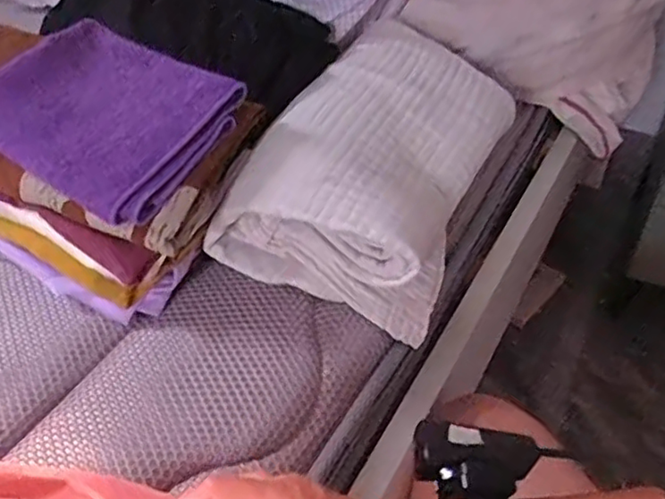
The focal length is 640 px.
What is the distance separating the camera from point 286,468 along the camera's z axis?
0.417 m

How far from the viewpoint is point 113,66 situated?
477mm

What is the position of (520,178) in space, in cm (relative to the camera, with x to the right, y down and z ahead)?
(18.9, -7.1, 63.9)

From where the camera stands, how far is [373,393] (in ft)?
1.527

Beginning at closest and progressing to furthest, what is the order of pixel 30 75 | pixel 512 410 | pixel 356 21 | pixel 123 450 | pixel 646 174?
pixel 123 450 < pixel 30 75 < pixel 512 410 < pixel 356 21 < pixel 646 174

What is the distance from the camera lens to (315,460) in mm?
425

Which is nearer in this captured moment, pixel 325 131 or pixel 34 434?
pixel 34 434

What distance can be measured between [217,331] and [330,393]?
97 mm

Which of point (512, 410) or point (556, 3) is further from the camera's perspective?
point (556, 3)

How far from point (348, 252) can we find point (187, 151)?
0.446 ft

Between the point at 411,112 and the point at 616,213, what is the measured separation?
422 mm

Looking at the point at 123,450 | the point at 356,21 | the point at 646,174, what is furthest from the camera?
the point at 646,174

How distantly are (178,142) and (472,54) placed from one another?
12.80 inches

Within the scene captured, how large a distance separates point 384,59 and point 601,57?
11.16 inches

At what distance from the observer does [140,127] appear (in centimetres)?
44.4

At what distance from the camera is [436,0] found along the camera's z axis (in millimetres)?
596

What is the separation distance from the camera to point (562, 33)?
602 mm

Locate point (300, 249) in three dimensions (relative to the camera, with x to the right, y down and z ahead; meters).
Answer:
(-0.024, 0.000, 0.488)

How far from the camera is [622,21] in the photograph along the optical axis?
25.61 inches

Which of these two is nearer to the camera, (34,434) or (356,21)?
(34,434)

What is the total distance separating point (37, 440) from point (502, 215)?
43.7 cm

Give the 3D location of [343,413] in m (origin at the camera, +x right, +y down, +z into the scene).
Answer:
(0.008, 0.116, 0.450)

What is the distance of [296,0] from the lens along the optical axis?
22.10 inches
